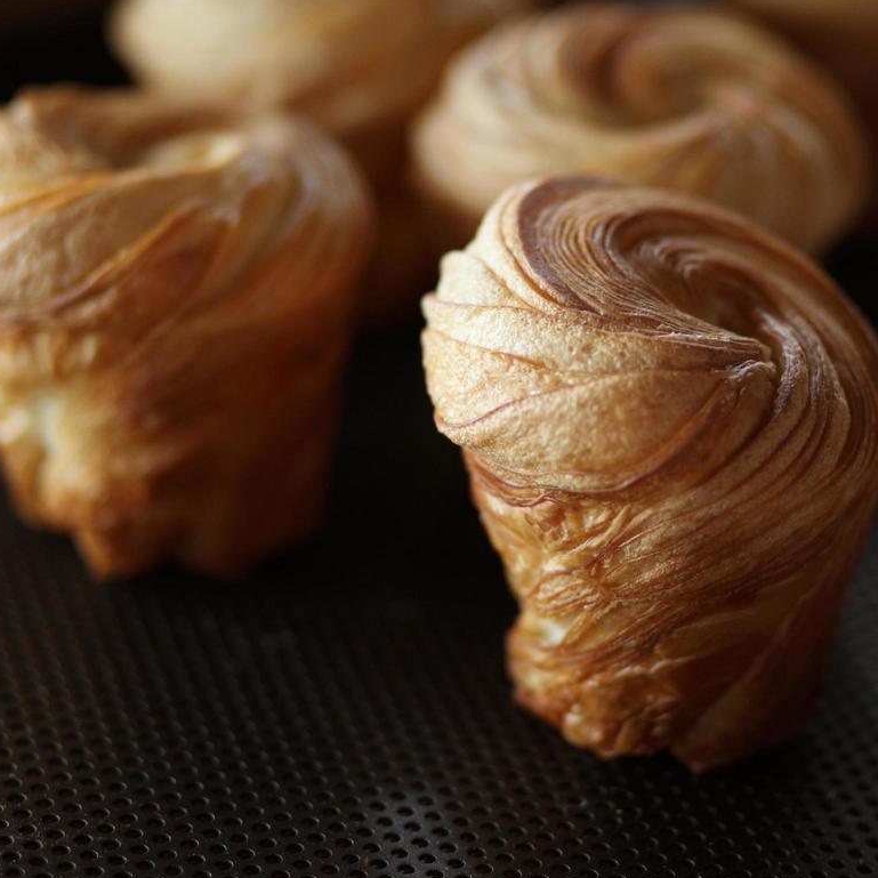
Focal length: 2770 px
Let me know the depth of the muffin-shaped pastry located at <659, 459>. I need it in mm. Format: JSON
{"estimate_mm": 402}
